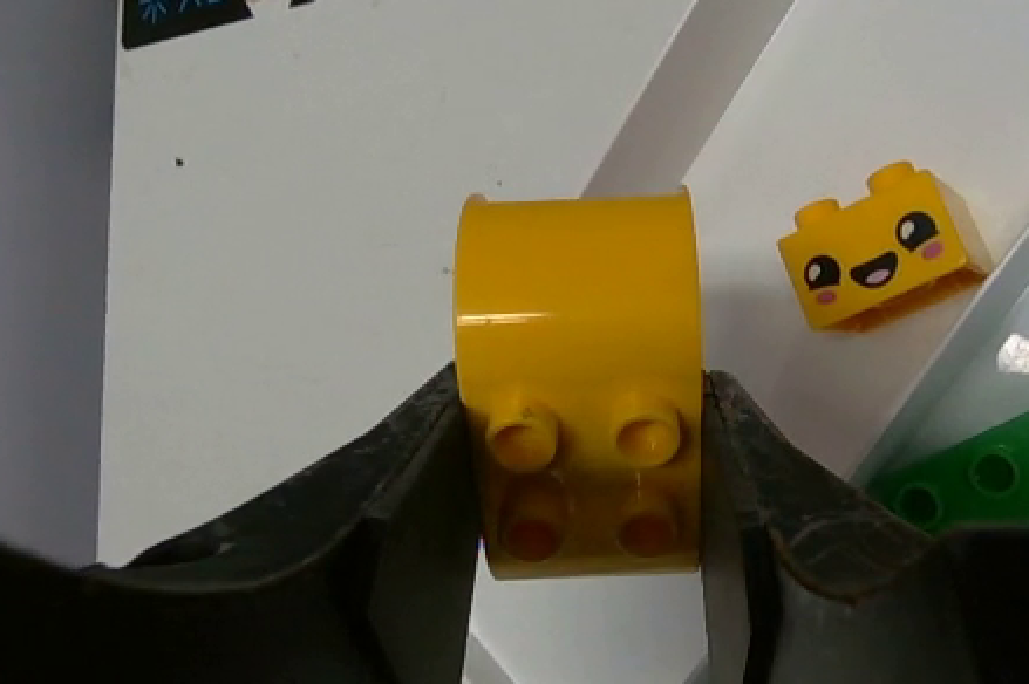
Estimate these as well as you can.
Measure the width of the yellow lego seen at x=575, y=293 from the image.
Answer: Somewhere near 1.3 in.
Roughly how long would you say the yellow lego seen at x=575, y=293 is?
Answer: Maybe 2.2 in.
